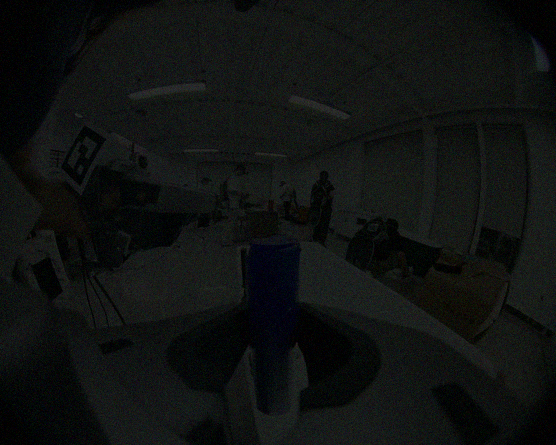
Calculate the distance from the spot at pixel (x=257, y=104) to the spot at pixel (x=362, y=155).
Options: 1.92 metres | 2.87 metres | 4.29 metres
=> 2.87 metres
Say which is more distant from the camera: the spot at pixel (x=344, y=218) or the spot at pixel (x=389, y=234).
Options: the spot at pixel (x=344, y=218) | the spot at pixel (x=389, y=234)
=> the spot at pixel (x=344, y=218)
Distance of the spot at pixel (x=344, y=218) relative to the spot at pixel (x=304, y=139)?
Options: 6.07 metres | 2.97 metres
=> 2.97 metres
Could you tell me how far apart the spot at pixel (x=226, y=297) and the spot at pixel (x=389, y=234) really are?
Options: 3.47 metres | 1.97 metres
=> 1.97 metres
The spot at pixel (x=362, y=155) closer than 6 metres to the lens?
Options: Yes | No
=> Yes
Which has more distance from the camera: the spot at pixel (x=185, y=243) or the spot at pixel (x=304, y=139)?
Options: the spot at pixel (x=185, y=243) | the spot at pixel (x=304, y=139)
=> the spot at pixel (x=304, y=139)
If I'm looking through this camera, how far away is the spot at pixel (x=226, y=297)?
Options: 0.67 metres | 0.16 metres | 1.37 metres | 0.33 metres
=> 1.37 metres
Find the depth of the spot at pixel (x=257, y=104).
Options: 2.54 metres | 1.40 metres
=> 2.54 metres
